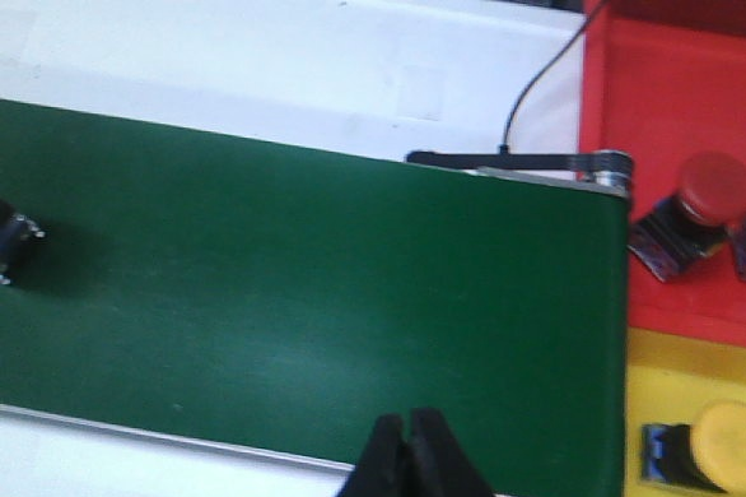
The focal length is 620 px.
**Ignoring left-right and up-down, how far ahead of the fingers along the gripper's pointing direction is the red plastic tray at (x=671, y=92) in m?**
Looks like 0.341 metres.

**In the wrist camera image, what side-to-side and up-down translation aligns the tool tip with the red plastic tray in m?**
Shift 0.179 metres to the right and 0.048 metres up.

